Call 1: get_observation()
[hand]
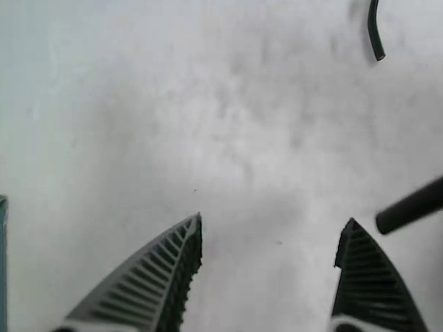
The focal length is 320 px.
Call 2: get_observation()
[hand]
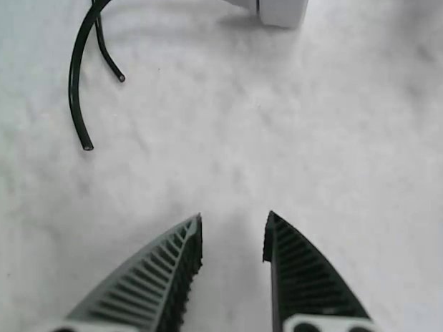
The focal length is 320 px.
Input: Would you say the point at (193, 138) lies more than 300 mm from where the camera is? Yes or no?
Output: No.
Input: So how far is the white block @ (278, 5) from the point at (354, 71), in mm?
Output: 45
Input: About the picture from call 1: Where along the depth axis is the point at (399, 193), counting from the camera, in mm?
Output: 144
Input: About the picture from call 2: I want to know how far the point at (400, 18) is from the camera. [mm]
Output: 145
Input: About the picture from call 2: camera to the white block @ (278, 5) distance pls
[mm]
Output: 146
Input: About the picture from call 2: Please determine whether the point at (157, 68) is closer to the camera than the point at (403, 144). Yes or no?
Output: No.
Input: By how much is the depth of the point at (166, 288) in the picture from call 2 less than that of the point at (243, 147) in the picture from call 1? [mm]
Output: 78
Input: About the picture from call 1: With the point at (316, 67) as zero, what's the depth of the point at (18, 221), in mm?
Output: 31
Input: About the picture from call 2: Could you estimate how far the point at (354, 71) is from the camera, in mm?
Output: 145
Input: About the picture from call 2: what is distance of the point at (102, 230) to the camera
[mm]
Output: 155
